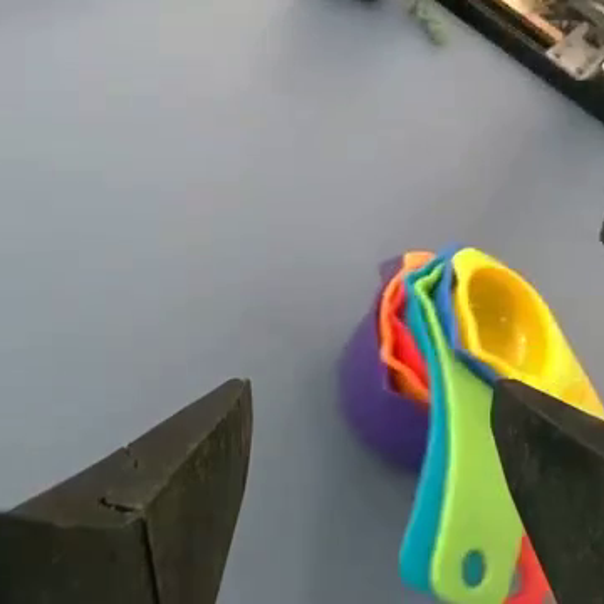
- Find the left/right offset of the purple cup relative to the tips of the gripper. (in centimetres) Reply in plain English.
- 1.5 cm right, approximately.
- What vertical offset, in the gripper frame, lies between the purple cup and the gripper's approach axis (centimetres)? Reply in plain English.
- A correction of 6.4 cm down.
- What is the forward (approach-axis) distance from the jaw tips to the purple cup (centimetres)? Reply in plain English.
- That'd be 10.3 cm.
